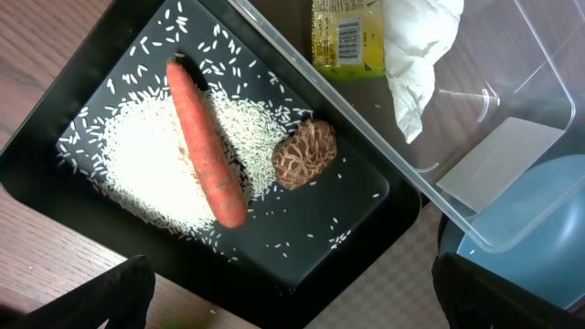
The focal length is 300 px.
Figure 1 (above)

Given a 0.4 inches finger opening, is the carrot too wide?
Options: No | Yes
Yes
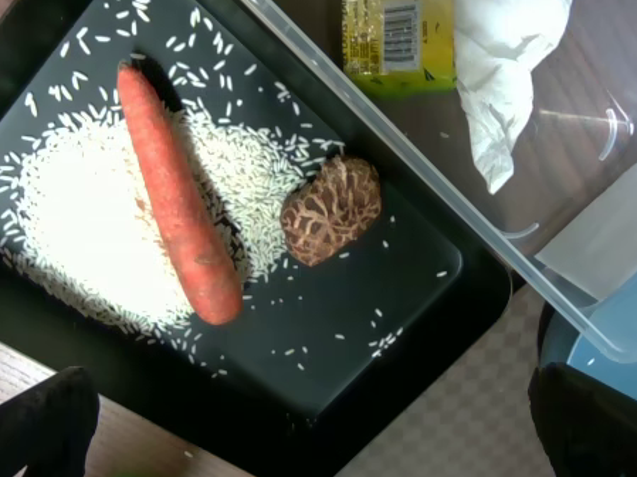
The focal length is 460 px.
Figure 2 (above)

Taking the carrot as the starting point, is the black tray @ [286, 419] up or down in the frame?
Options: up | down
down
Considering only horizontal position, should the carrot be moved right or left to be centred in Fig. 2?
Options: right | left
right
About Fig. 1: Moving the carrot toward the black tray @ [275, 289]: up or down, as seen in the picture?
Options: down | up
down
